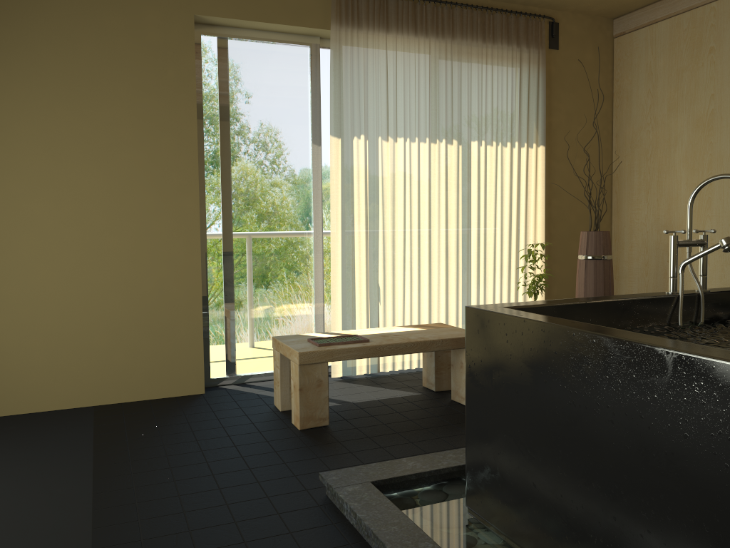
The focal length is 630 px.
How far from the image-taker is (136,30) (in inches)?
145

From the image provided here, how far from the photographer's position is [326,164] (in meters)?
4.39

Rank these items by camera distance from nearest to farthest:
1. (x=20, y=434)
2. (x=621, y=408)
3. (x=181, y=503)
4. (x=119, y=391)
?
(x=621, y=408)
(x=181, y=503)
(x=20, y=434)
(x=119, y=391)

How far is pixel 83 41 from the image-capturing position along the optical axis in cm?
358

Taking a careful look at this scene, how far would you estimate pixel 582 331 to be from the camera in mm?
1642

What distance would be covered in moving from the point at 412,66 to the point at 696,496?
3547 millimetres

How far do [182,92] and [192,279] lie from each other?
113 centimetres

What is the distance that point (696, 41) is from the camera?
438cm

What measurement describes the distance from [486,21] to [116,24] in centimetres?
252

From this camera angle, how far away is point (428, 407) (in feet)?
11.8

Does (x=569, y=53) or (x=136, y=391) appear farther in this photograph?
(x=569, y=53)

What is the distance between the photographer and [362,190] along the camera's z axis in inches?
168

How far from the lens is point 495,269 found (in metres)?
4.69

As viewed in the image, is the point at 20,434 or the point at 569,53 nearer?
the point at 20,434

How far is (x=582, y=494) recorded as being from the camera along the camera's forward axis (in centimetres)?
167

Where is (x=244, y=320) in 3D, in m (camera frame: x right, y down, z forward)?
(-0.80, 0.37, 4.19)

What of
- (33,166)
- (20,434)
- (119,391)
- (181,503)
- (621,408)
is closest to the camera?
(621,408)

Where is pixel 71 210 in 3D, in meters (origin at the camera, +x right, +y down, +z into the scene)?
(-1.67, -0.31, 3.60)

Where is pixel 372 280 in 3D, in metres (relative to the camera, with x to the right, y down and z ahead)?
(0.05, 0.11, 4.31)

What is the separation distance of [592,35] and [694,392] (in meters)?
4.34

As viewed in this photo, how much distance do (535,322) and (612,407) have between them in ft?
1.13

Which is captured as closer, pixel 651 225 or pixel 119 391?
pixel 119 391

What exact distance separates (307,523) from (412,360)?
233 cm
